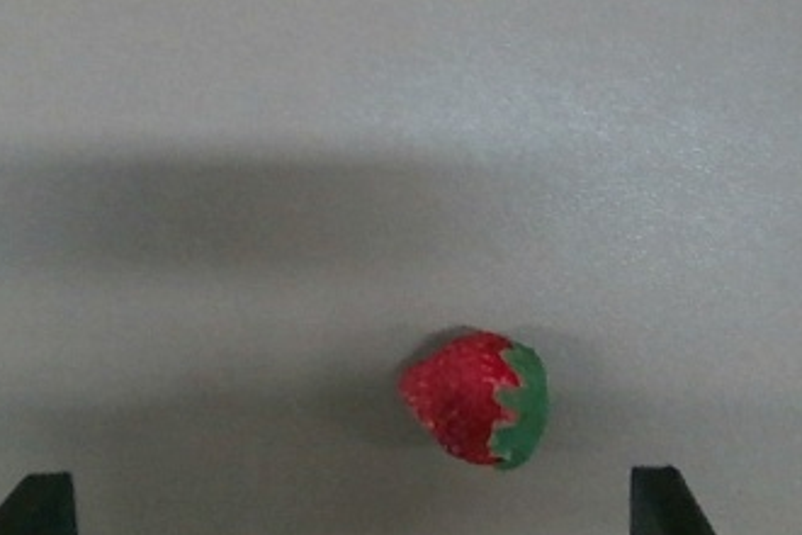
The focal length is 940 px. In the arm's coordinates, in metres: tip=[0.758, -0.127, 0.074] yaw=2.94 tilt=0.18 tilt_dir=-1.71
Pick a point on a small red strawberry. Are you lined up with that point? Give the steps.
Small red strawberry: at (479, 395)
Going straight down, the gripper lands at: (379, 385)
Gap right in the picture ≈ 0.025 m
Gap up in the picture ≈ 0.002 m
Picture right, in the arm's axes = (cos(yaw), sin(yaw)) = (cos(2.94), sin(2.94)) = (-0.980, 0.200)
Picture up, in the arm's axes = (-sin(yaw), cos(yaw)) = (-0.200, -0.980)
Move = gap right × picture right + gap up × picture up = 0.025 × (-0.980, 0.200) + 0.002 × (-0.200, -0.980) = (-0.025, 0.003) m
Target = tip + move = (0.758, -0.127) + (-0.025, 0.003) = (0.733, -0.124) m
Length of the move = √((-0.025)² + 0.003²) = 0.025 m
Lined up (within 0.02 m)? 0.025 ≥ 0.02, so no
